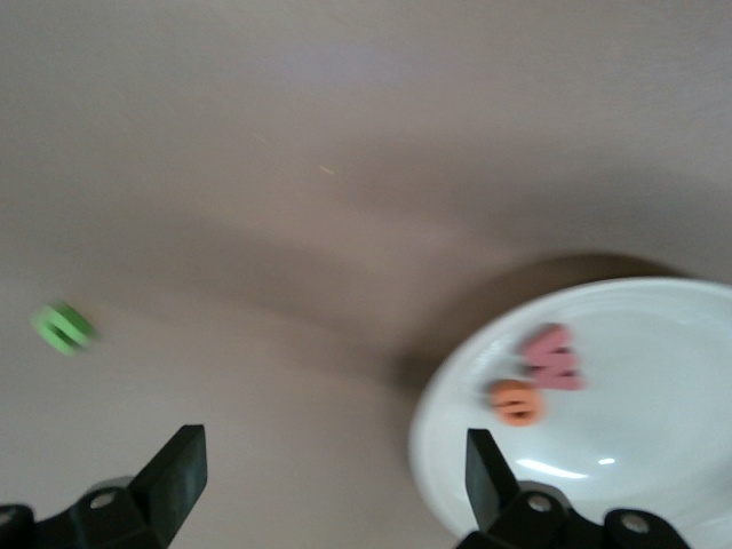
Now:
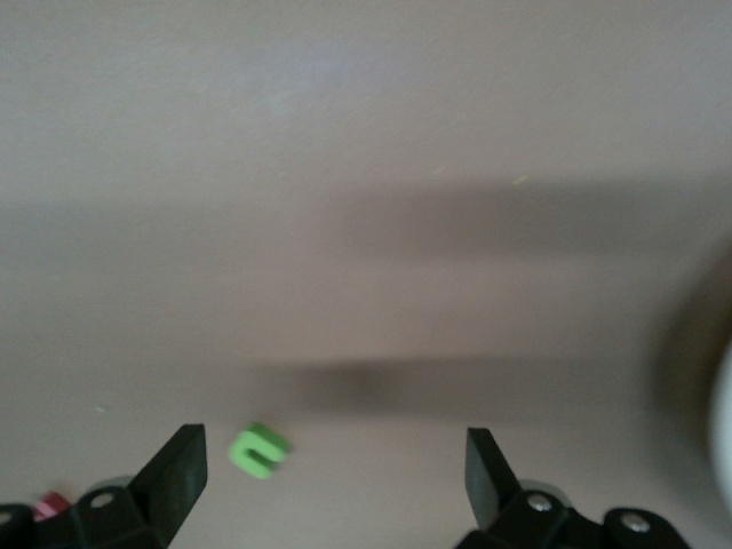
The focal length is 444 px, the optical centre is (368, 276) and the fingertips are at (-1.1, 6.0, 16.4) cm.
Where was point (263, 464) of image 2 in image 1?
[69, 344]
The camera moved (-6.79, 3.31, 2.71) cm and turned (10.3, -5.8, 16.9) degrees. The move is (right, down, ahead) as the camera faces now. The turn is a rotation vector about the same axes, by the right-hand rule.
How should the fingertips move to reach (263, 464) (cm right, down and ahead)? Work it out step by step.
Match in image 1: (69, 344)
Lens distortion: small
Corrected for the turn = (69, 344) rotated by (-10.3, 5.8, -16.9) degrees = (158, 501)
Shift in x = 158 - 263 = -105 px
Pixels from centre = 158 - 368 = -210 px
Depth = (focal length * move right - pixels from centre * move ahead) / shift = (444 * (-6.79) - (-210) * 2.71) / (-105) = (-3014.76 - (-569.1)) / (-105) = -2445.66 / (-105) = 23.3 cm
Right of the camera = (x - centre x) * depth / focal length = (263 - 368) * 23.3 / 444 = -5.5 cm
Down from the camera = (y - centre y) * depth / focal length = (464 - 276) * 23.3 / 444 = 9.9 cm
From the fingertips = (right, down, depth) - fingertips = (-5.5, 9.9, 23.3) - (-1.1, 6.0, 16.4) = (-4.4, 3.9, 6.9) cm
If I closed now, would that point be between the fingertips? no
